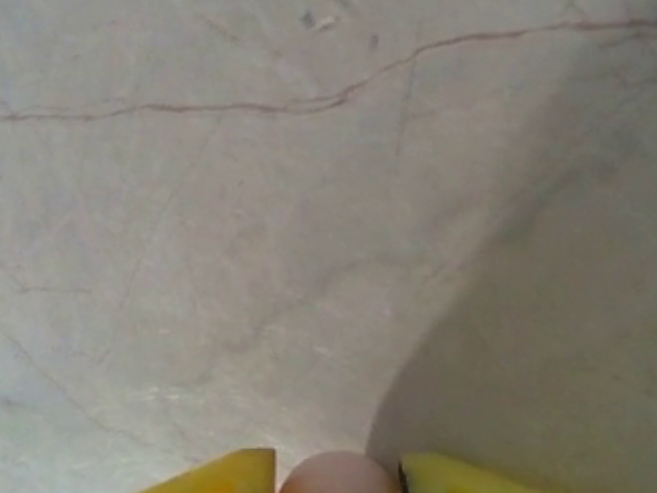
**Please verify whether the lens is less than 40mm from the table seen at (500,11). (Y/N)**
N.

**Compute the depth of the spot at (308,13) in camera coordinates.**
About 85mm.

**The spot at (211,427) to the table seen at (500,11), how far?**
About 71mm.

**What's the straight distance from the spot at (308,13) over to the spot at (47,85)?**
About 47mm.

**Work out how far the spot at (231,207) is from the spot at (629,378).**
About 50mm.

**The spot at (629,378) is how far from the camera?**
About 77mm.

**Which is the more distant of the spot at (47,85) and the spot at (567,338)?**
The spot at (47,85).

